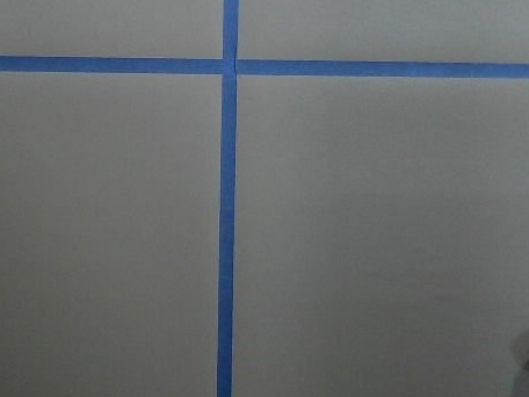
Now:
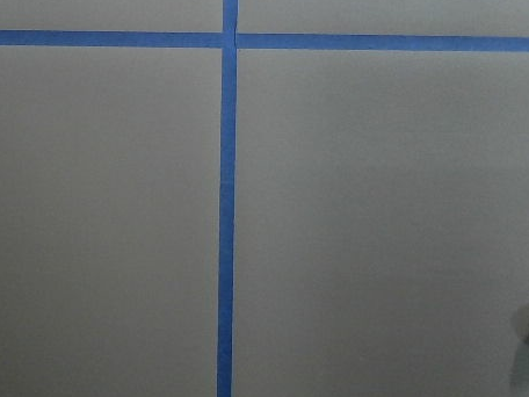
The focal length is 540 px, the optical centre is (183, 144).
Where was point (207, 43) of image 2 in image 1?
[207, 69]
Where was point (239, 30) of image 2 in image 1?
[239, 57]
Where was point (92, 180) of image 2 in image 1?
[92, 206]
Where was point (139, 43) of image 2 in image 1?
[139, 69]
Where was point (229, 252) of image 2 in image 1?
[229, 278]
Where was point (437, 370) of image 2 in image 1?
[437, 396]
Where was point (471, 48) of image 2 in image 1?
[472, 74]
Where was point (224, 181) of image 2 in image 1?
[224, 207]
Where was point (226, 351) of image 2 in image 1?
[226, 376]
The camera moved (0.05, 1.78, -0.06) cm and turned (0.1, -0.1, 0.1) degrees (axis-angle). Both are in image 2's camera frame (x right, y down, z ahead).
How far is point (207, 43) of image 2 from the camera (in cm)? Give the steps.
Same point in image 1: (207, 69)
Lens distortion: small
Corrected for the turn = (207, 69) rotated by (-0.1, 0.1, -0.1) degrees = (208, 70)
Disparity in y = 70 - 43 = 27 px
Pixels from centre = 70 - 144 = -74 px
Depth = (focal length · move down - pixels from centre · move ahead) / disparity = (540 · 1.78 - (-74) · (-0.06)) / 27 = (961.2 - 4.44) / 27 = 956.76 / 27 = 35.4 cm
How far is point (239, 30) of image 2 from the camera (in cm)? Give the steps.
Same point in image 1: (239, 57)
Lens distortion: small
Corrected for the turn = (239, 57) rotated by (-0.1, 0.1, -0.1) degrees = (240, 58)
Disparity in y = 58 - 30 = 28 px
Pixels from centre = 58 - 144 = -86 px
Depth = (focal length · move down - pixels from centre · move ahead) / disparity = (540 · 1.78 - (-86) · (-0.06)) / 28 = (961.2 - 5.16) / 28 = 956.04 / 28 = 34.1 cm
